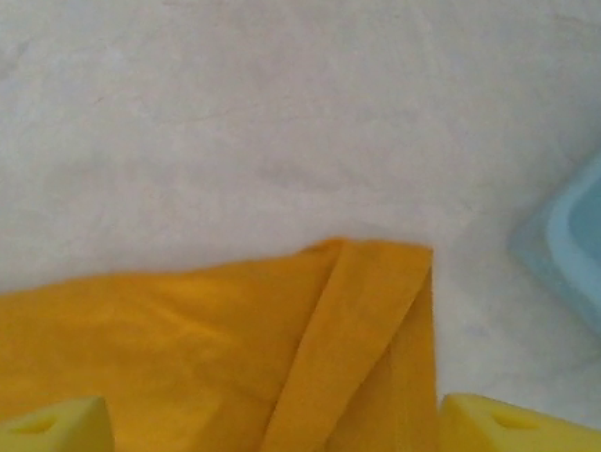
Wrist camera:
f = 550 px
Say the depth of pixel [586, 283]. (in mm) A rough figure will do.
~189 millimetres
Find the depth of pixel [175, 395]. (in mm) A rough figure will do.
~265 millimetres
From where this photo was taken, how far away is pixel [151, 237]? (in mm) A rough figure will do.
~283 millimetres
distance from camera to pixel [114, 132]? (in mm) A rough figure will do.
~292 millimetres
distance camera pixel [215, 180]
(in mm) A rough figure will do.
~285 millimetres
